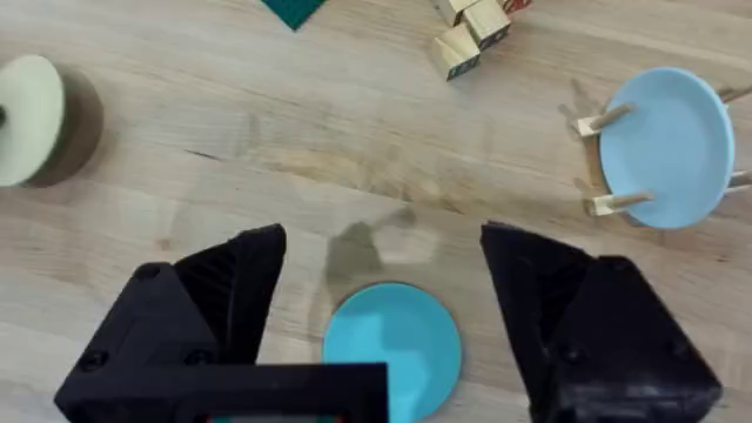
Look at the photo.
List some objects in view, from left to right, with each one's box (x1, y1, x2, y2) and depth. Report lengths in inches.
light blue plate: [323, 283, 462, 423]; 14.2 in
wooden block: [429, 22, 481, 80]; 13.9 in
wooden block: [462, 0, 511, 51]; 14.0 in
light blue plate: [600, 68, 734, 229]; 11.5 in

